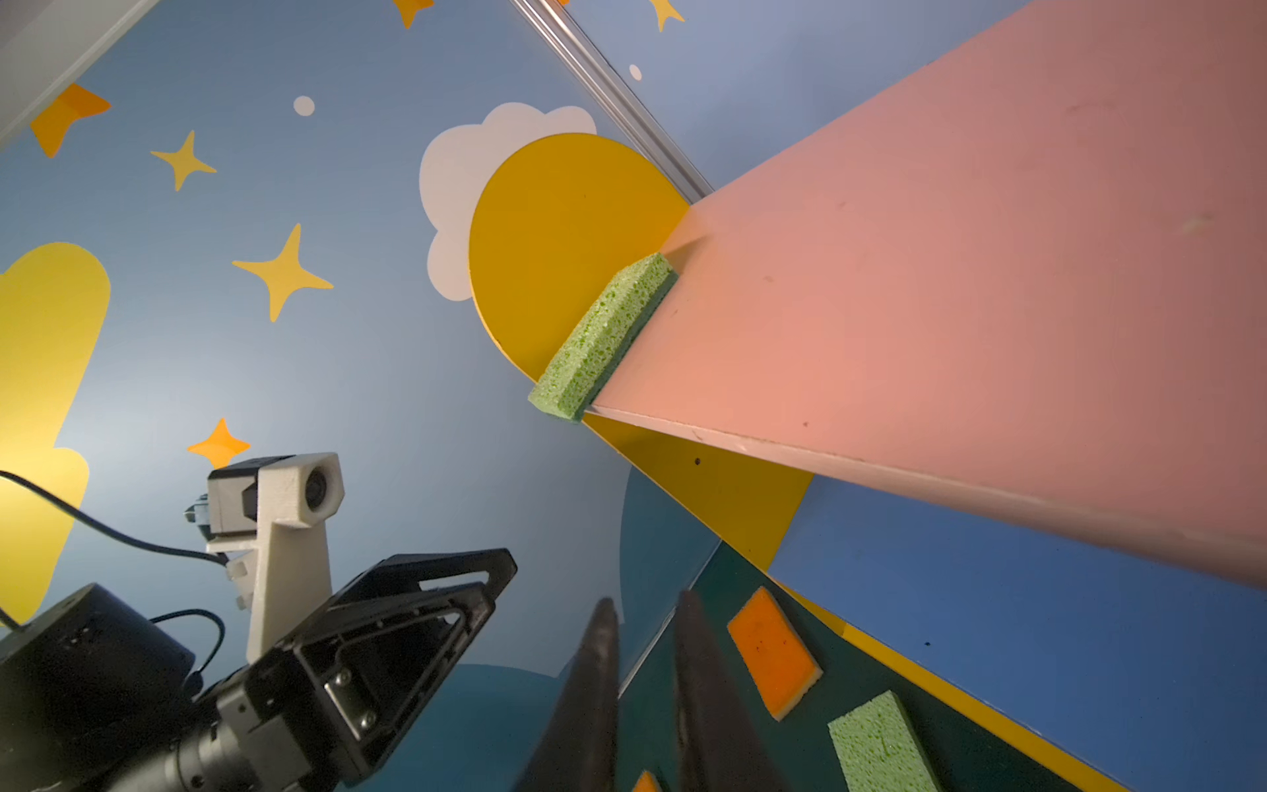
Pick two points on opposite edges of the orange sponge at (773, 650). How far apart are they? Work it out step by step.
Physical size ≈ 7.0 cm
Opposite edges: (747, 668), (797, 635)
Size in pixels = √((797 − 747)² + (668 − 635)²) = 60 px
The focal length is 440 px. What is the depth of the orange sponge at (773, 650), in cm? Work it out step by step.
Depth = focal length × physical size / size in pixels = 440 × 7.0 / 60 = 51.3 cm
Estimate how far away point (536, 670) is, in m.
0.701
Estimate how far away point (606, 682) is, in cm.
7.0
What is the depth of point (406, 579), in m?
0.242
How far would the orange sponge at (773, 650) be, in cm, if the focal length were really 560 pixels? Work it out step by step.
Depth = focal length × physical size / size in pixels = 560 × 7.0 / 60 = 65.3 cm
